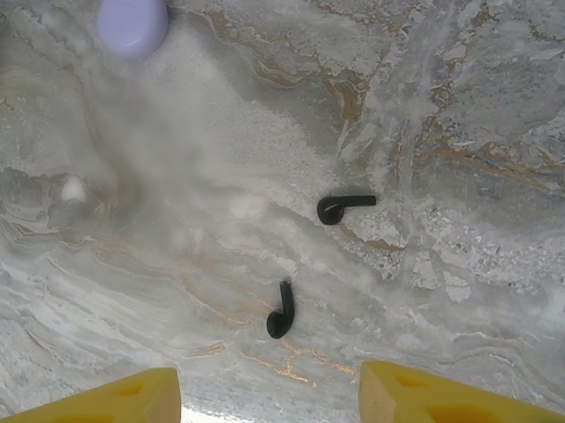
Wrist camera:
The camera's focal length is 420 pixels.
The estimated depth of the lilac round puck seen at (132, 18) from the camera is 268 millimeters.
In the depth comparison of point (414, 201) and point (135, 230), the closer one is point (414, 201).
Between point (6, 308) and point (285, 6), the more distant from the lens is point (6, 308).
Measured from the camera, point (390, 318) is 228 millimeters away.
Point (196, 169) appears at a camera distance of 267 millimeters.
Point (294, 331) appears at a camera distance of 241 millimeters.
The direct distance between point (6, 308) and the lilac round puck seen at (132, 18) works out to 228 millimeters.
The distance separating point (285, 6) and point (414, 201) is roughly 142 millimeters.
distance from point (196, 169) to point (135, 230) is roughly 59 millimeters
